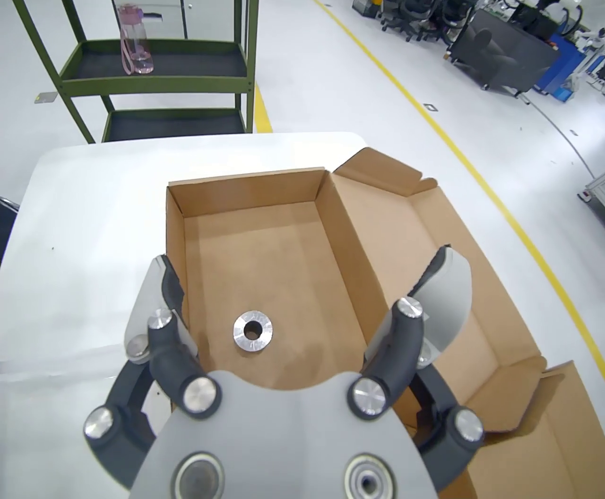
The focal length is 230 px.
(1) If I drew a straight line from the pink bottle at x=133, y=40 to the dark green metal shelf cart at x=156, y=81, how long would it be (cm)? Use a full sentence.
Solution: The segment joining the pink bottle at x=133, y=40 and the dark green metal shelf cart at x=156, y=81 has a length of 20.3 cm.
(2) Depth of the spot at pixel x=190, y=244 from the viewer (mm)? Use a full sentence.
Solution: Measured from the camera, the spot at pixel x=190, y=244 is 303 mm away.
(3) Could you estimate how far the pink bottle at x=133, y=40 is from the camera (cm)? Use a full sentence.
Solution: From the viewpoint of this photo, the pink bottle at x=133, y=40 is 74.4 cm away.
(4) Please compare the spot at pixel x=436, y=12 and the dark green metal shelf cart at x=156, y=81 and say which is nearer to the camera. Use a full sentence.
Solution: Comparing the spot at pixel x=436, y=12 with the dark green metal shelf cart at x=156, y=81, the nearer to the camera is the dark green metal shelf cart at x=156, y=81.
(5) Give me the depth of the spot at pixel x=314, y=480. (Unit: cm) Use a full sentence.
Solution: The camera sees the spot at pixel x=314, y=480 at a depth of 4.4 cm.
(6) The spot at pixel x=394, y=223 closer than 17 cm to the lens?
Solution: No.
